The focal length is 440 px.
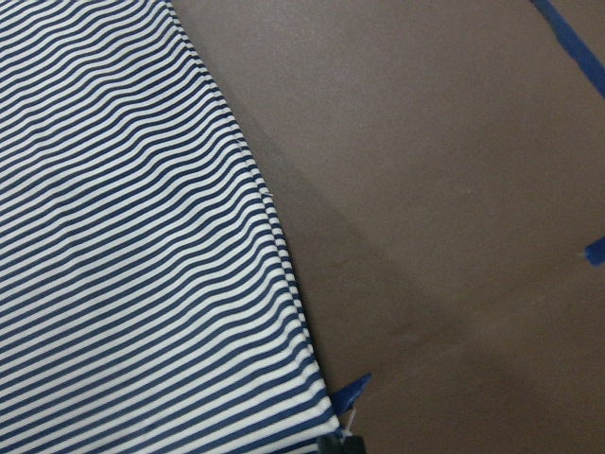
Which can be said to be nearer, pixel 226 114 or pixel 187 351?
pixel 187 351

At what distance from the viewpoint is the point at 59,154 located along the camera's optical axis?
10.10 inches

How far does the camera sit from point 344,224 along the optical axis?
0.754 feet

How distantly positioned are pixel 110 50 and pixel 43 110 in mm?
54

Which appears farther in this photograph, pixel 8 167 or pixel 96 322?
pixel 8 167

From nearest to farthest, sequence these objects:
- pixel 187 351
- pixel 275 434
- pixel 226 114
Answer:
1. pixel 275 434
2. pixel 187 351
3. pixel 226 114

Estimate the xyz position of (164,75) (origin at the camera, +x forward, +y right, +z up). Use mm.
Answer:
(260, -82, 89)

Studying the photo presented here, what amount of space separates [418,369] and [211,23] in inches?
8.98

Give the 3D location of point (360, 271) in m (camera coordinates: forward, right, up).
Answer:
(0.224, 0.029, -0.024)

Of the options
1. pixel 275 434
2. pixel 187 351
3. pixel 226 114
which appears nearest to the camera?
pixel 275 434

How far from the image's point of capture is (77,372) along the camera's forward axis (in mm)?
226

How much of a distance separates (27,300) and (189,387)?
0.107 metres

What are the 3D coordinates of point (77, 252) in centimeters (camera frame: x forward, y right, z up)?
(24.2, -12.5, -1.5)

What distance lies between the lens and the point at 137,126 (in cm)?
25.2

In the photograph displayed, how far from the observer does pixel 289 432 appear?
19.0 cm

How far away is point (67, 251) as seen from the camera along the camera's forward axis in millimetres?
243

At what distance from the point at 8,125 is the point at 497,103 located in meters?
0.285

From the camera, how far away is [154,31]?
26.6cm

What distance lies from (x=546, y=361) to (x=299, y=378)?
117 millimetres

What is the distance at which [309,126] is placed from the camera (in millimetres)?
243

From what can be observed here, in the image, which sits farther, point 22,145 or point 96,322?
point 22,145

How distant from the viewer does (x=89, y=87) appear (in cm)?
26.3

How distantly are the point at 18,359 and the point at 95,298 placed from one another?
51 millimetres
